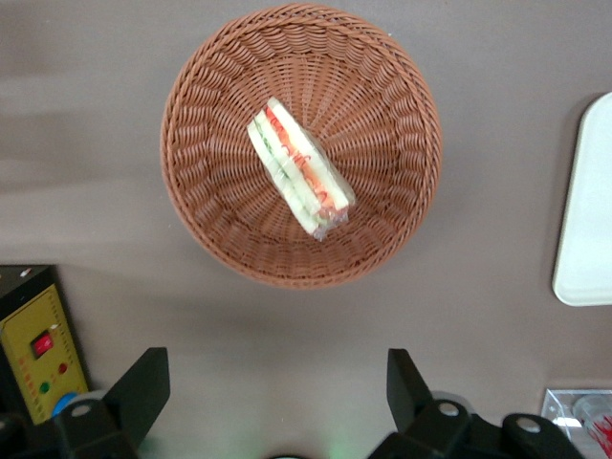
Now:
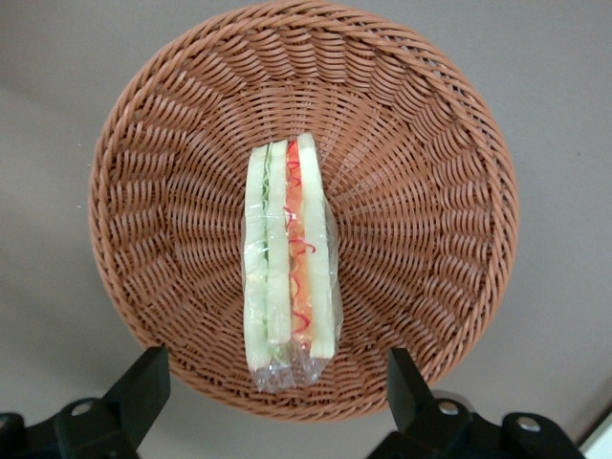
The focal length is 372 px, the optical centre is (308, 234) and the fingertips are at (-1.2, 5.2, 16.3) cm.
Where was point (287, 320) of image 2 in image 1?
[314, 199]
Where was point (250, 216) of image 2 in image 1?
[266, 162]
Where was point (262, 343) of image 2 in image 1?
[308, 218]
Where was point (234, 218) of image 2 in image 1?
[261, 175]
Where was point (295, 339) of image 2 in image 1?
[324, 206]
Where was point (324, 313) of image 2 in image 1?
[332, 185]
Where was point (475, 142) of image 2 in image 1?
[398, 72]
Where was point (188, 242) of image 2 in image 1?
[243, 206]
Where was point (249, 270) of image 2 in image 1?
[281, 188]
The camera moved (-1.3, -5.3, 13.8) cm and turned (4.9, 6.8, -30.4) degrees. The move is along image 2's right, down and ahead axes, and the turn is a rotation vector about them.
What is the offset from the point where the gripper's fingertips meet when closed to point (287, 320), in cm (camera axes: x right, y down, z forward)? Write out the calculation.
Match in image 1: (314, 199)
Lens distortion: small
Corrected for the turn = (314, 199) rotated by (-4.9, -6.8, 30.4) degrees = (280, 226)
Shift in y = 226 − 320 = -94 px
Pixels from centre = 226 − 234 = -8 px
Depth = (focal length × move down − pixels from centre × move ahead) / shift = (372 × (-5.3) − (-8) × 13.8) / (-94) = (-1971.6 − (-110.4)) / (-94) = -1861.2 / (-94) = 19.8 cm
Right of the camera = (x − centre x) × depth / focal length = (287 − 308) × 19.8 / 372 = -1.1 cm
Down from the camera = (y − centre y) × depth / focal length = (320 − 234) × 19.8 / 372 = 4.6 cm
Offset = (right, down, depth) − fingertips = (-1.1, 4.6, 19.8) − (-1.2, 5.2, 16.3) = (0.1, -0.6, 3.5) cm
Between the fingers? no
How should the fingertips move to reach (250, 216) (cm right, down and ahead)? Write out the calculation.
Match in image 1: (266, 162)
Lens distortion: small
Corrected for the turn = (266, 162) rotated by (-4.9, -6.8, 30.4) degrees = (258, 170)
Shift in y = 170 − 216 = -46 px
Pixels from centre = 170 − 234 = -64 px
Depth = (focal length × move down − pixels from centre × move ahead) / shift = (372 × (-5.3) − (-64) × 13.8) / (-46) = (-1971.6 − (-883.2)) / (-46) = -1088.4 / (-46) = 23.7 cm
Right of the camera = (x − centre x) × depth / focal length = (250 − 308) × 23.7 / 372 = -3.7 cm
Down from the camera = (y − centre y) × depth / focal length = (216 − 234) × 23.7 / 372 = -1.1 cm
Offset = (right, down, depth) − fingertips = (-3.7, -1.1, 23.7) − (-1.2, 5.2, 16.3) = (-2.5, -6.3, 7.4) cm
Between the fingers? no
